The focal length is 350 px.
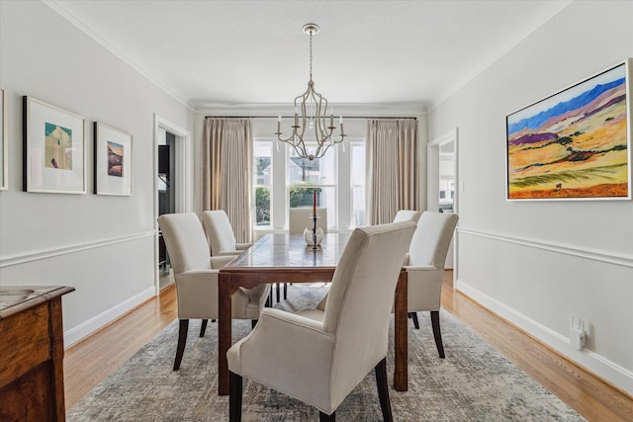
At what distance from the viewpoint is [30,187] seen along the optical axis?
222cm

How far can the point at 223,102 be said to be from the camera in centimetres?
508

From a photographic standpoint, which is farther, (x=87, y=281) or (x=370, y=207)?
(x=370, y=207)

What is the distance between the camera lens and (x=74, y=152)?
2643mm

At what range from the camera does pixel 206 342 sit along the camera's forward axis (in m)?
2.63

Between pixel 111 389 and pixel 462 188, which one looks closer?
pixel 111 389

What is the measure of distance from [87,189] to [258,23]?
1.90 m

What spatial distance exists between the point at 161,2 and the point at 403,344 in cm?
278

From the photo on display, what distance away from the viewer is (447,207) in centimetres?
742

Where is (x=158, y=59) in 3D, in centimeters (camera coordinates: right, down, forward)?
(-158, -152, 352)

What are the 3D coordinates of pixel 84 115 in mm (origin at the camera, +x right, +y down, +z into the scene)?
(-1848, -765, 2801)

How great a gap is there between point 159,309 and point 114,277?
22.1 inches

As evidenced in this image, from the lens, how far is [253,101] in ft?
16.5

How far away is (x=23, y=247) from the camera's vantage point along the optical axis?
2.21 meters

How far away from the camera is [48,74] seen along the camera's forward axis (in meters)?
2.43

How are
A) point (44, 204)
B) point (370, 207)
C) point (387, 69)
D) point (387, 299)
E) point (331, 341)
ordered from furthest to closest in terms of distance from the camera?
point (370, 207), point (387, 69), point (44, 204), point (387, 299), point (331, 341)

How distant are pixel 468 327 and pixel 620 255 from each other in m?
1.29

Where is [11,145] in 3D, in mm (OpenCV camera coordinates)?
(-1845, -395, 2125)

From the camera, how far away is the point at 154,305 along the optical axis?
3650 millimetres

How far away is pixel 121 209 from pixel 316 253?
2.14 m

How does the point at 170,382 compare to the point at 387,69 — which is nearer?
the point at 170,382

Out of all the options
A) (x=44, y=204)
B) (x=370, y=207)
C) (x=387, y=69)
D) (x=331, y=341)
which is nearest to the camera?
(x=331, y=341)

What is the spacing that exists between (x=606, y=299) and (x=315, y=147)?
4107 millimetres
